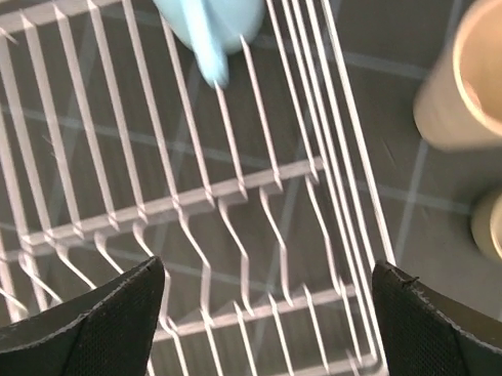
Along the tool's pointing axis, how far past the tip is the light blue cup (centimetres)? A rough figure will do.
22 centimetres
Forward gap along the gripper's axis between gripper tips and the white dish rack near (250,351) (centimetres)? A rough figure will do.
6 centimetres
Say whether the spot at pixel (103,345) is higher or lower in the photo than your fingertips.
Lower
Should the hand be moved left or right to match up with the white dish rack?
Left
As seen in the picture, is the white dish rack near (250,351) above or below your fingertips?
Below
